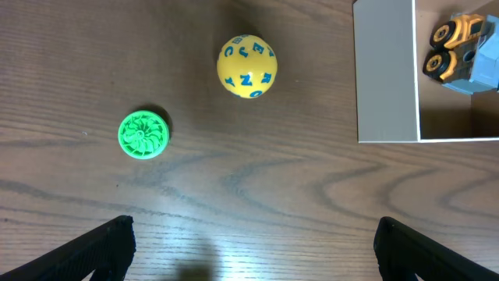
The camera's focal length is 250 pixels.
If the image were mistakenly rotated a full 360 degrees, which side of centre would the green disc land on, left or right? Left.
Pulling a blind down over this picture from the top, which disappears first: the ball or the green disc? The ball.
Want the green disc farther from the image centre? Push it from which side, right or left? Right.
